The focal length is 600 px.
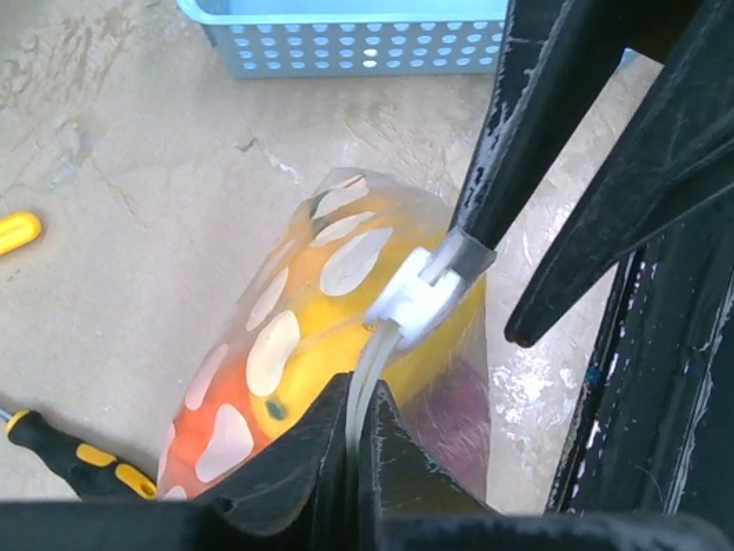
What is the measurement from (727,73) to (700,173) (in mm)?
37

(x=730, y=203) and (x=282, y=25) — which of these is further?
(x=730, y=203)

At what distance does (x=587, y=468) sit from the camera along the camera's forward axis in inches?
14.38

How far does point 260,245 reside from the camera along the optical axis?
1.244 feet

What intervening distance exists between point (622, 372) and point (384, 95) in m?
0.238

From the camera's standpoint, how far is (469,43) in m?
0.353

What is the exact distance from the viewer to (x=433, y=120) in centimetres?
39.6

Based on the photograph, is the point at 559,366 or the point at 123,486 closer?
the point at 123,486

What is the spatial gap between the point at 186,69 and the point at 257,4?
0.208 ft

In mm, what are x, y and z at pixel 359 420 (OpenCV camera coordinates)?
(-1, 27, 111)

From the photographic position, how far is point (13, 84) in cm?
38.6

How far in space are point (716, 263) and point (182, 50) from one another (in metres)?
0.379

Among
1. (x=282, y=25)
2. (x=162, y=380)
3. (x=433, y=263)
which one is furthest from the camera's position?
(x=162, y=380)

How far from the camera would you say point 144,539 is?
3.3 centimetres

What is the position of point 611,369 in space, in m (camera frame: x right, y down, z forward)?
(0.158, 0.061, 0.375)

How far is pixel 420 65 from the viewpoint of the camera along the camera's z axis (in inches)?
14.91

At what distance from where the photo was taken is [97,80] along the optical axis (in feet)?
1.277

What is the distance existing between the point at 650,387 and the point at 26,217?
398 millimetres

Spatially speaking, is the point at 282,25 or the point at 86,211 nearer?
the point at 282,25

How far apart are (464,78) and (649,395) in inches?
9.50

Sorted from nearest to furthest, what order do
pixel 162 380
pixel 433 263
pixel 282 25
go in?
pixel 433 263 < pixel 282 25 < pixel 162 380

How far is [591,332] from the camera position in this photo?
38.2cm

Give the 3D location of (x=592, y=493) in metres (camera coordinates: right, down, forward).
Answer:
(0.141, 0.136, 0.362)
